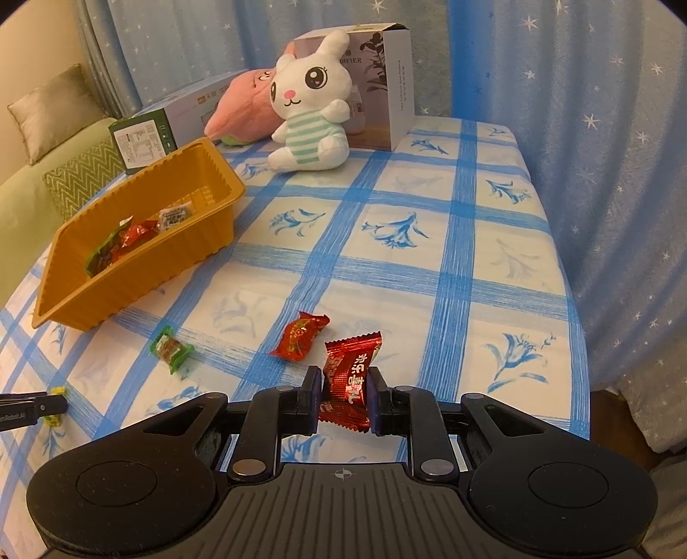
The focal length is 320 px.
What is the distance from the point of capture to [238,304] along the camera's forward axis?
0.908ft

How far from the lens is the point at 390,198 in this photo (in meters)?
0.346

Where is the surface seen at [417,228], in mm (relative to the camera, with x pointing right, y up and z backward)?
(73, 68, -307)

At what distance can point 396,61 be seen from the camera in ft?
1.164

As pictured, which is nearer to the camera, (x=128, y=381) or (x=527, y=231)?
(x=128, y=381)

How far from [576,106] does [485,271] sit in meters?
0.419

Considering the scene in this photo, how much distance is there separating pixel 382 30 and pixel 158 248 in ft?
1.197

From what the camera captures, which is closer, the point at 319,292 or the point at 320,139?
the point at 319,292

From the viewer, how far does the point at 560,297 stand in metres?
0.232

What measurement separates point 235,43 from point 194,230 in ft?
2.349

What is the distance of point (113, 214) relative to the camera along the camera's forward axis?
0.365 m

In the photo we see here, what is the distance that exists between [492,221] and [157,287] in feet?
1.191

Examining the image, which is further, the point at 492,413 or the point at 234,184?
the point at 234,184

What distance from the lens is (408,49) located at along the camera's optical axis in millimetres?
384

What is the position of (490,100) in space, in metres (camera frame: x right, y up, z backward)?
(0.279, 0.373, -0.480)

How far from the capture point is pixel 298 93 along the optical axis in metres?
0.331

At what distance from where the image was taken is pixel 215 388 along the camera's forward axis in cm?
22.6

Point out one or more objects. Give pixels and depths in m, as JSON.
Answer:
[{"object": "red candy", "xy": [350, 382], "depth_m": 0.135}, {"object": "worktop", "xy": [472, 266], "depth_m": 0.267}]
